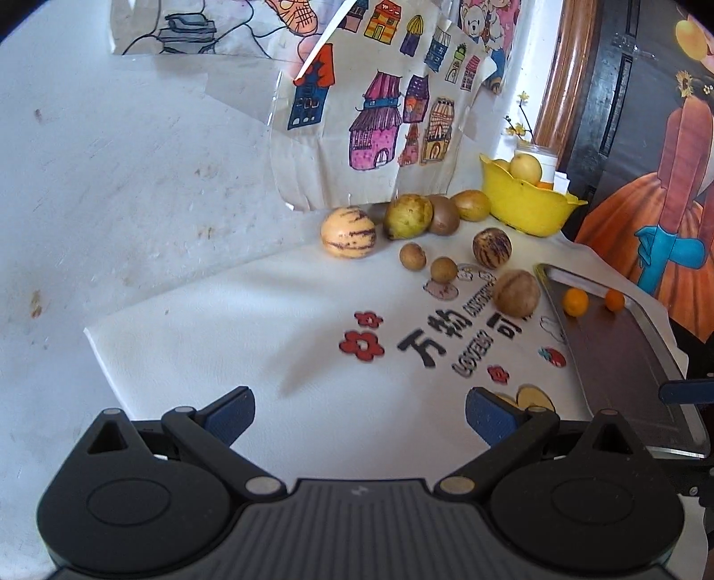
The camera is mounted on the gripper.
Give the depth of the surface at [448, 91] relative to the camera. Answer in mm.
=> 374 mm.
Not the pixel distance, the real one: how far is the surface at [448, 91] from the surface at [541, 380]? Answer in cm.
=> 38.6 cm.
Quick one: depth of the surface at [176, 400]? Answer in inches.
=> 6.3 in.
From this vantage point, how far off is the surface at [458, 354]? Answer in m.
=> 0.243 m.
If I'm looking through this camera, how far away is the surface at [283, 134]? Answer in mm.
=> 240 mm.
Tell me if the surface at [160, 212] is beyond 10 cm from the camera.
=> Yes.
